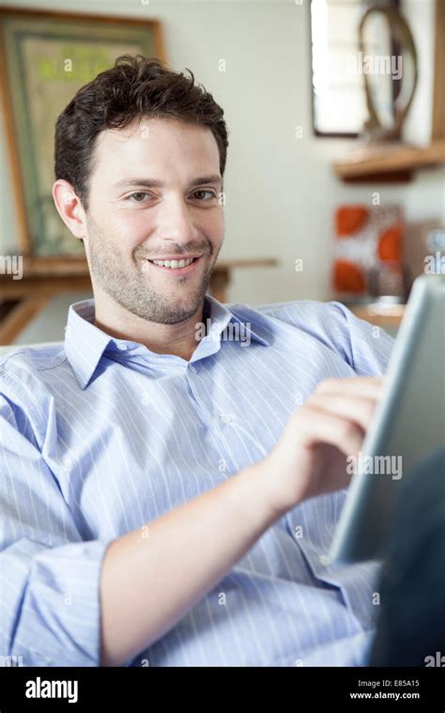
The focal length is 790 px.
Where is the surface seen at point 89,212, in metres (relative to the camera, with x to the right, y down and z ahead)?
(-0.17, -0.18, 1.02)

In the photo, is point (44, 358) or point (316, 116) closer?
point (44, 358)

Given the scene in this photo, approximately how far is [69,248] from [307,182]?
96cm

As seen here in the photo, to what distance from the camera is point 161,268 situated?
3.17 feet

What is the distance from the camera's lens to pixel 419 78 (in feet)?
9.00

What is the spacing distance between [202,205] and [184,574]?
0.51 metres

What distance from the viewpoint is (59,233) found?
247 centimetres

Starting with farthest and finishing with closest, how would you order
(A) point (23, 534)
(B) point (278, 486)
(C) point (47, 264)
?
1. (C) point (47, 264)
2. (A) point (23, 534)
3. (B) point (278, 486)

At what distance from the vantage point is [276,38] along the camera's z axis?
2758 millimetres

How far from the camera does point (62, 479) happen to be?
30.6 inches

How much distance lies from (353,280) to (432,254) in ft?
1.01

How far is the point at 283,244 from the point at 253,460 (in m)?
2.13

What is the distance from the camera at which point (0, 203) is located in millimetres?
2391

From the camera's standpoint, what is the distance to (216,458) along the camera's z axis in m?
0.84

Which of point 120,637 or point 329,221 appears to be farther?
point 329,221

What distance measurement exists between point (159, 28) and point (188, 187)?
6.07ft

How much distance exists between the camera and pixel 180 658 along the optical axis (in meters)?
0.69

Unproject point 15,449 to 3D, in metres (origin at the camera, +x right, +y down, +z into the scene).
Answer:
(-0.20, 0.09, 0.77)

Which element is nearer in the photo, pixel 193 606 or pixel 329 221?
pixel 193 606

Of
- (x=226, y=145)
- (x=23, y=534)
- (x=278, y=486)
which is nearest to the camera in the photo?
(x=278, y=486)

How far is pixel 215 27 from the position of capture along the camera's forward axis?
269cm

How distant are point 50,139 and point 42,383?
178cm

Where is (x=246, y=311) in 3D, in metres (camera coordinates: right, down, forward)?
(0.03, -0.06, 1.05)
